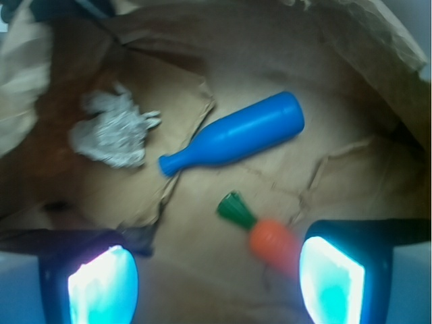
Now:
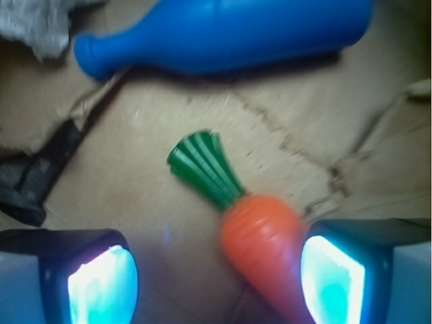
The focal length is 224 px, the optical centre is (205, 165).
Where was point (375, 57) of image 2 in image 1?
[315, 129]
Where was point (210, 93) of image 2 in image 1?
[228, 168]
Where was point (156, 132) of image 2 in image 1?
[204, 194]
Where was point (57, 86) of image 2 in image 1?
[142, 179]
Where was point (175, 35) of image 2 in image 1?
[210, 155]
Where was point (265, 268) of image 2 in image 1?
[274, 253]
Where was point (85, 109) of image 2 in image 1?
[167, 193]
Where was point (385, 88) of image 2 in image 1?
[322, 146]
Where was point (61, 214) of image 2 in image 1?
[161, 248]
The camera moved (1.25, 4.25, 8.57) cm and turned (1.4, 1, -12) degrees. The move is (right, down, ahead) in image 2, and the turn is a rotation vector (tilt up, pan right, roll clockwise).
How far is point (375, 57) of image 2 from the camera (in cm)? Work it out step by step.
In image 1: (315, 129)
Lens distortion: too large to triangulate
Depth ≈ 9.2 cm
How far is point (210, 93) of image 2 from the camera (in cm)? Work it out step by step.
In image 1: (228, 168)
Lens distortion: small
With the camera's turn undone = (228, 168) rotated by (-1.4, -1, 12) degrees = (222, 178)
Shift in y = 178 − 93 = 85 px
Pixels from centre = 178 − 165 = 13 px
Depth = (focal length × move down − pixels from centre × move ahead) ÷ shift = (224 × 4.25 − 13 × 8.57) ÷ 85 = (952 − 111.41) ÷ 85 = 840.59 ÷ 85 = 9.9 cm
